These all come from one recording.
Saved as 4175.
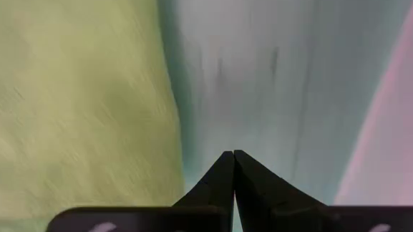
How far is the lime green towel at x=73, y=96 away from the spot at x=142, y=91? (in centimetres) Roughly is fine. 4 cm
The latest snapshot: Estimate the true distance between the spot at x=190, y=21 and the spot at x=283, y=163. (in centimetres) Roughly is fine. 9 cm
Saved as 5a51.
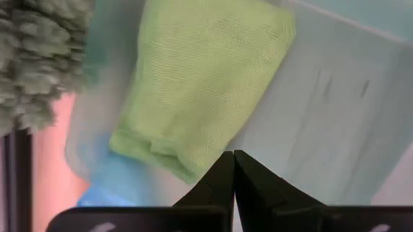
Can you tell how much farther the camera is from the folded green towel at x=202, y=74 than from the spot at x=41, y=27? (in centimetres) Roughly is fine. 5 cm
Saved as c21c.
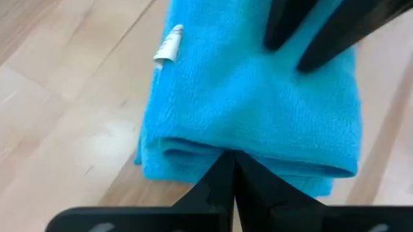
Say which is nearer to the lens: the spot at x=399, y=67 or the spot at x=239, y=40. the spot at x=239, y=40
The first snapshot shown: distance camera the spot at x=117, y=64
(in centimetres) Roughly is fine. 11 cm
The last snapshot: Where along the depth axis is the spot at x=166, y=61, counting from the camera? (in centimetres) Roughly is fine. 11 cm
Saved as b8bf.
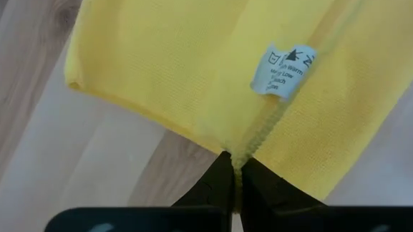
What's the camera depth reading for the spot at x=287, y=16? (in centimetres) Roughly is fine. 14 cm
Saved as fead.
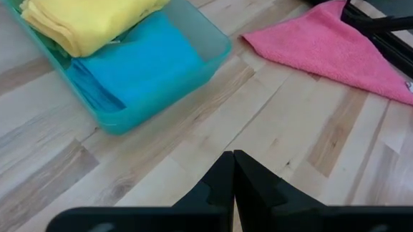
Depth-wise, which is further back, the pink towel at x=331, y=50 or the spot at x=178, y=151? the pink towel at x=331, y=50
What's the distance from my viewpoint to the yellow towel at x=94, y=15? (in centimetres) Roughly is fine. 26 cm
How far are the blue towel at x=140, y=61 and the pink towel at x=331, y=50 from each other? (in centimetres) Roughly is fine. 37 cm
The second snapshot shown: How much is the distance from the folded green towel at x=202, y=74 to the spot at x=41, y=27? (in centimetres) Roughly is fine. 9 cm
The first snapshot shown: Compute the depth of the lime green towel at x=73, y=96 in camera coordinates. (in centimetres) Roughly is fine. 12 cm
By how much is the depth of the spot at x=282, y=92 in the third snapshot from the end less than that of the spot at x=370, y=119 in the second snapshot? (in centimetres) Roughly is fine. 7 cm
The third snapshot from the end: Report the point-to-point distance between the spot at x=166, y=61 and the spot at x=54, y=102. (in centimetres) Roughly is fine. 7 cm
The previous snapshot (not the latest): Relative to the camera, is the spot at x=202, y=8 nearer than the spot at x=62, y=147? yes
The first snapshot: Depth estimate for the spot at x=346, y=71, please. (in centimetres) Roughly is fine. 11 cm
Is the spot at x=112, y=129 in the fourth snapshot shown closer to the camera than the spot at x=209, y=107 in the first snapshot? no
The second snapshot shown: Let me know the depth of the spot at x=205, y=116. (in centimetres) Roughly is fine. 18 cm
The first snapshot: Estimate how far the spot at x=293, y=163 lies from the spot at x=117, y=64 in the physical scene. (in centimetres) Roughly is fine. 11 cm
